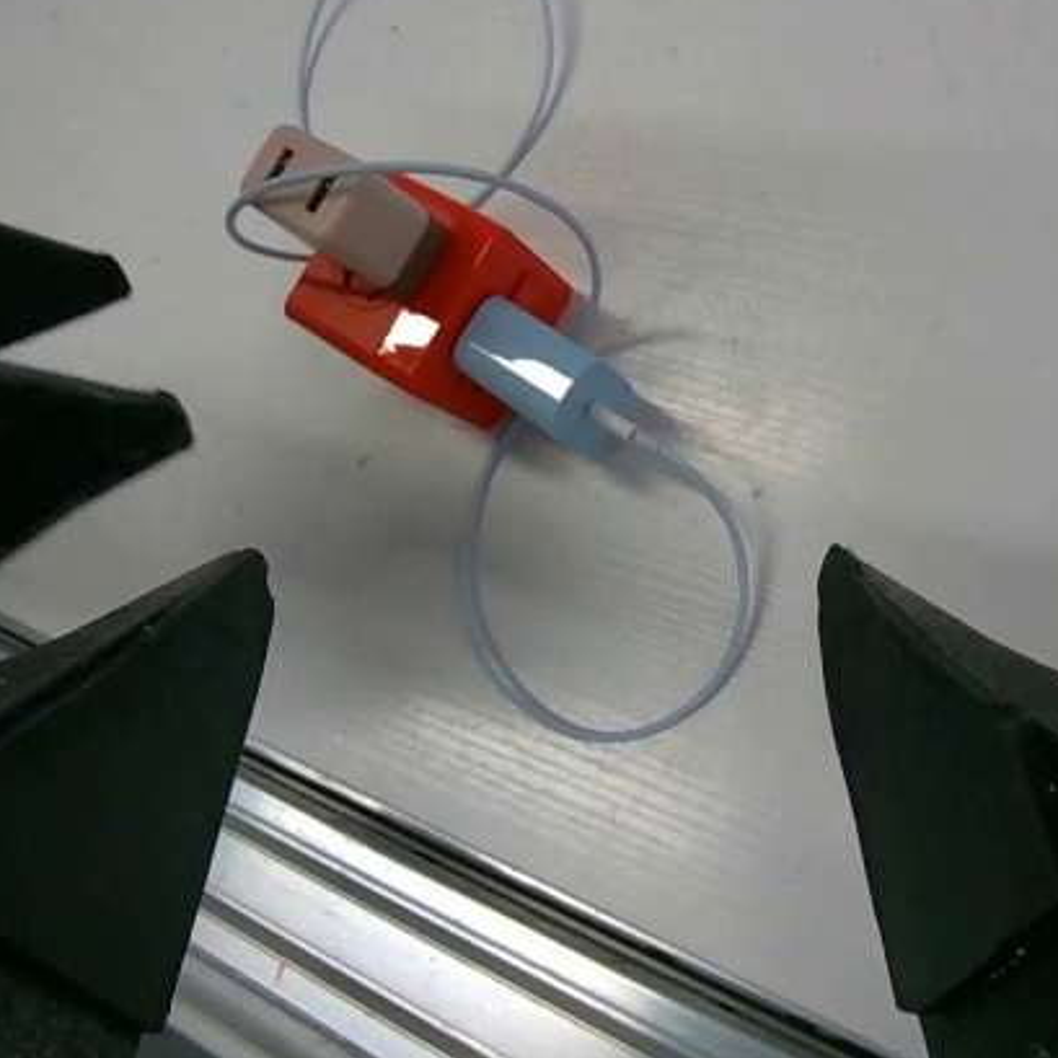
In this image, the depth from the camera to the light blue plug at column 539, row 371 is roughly 29.9 centimeters.
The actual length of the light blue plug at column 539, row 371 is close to 4.6 centimeters.
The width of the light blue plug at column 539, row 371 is 2.7 centimeters.
